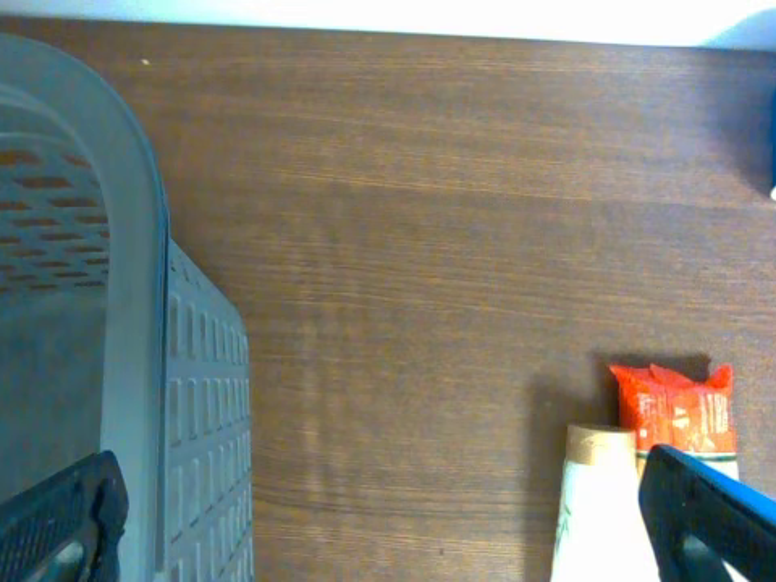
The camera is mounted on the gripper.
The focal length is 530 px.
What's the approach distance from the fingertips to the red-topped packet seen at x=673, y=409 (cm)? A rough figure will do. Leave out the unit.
23

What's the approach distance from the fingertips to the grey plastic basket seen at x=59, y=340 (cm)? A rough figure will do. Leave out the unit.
30

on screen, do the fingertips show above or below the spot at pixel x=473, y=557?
above

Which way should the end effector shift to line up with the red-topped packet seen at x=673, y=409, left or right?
right

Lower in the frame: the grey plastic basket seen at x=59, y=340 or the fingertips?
the fingertips

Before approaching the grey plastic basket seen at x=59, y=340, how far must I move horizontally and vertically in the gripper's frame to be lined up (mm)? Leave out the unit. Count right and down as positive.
-271, 153

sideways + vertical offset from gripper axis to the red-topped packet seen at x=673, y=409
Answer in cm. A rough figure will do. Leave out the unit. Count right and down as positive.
21, 17

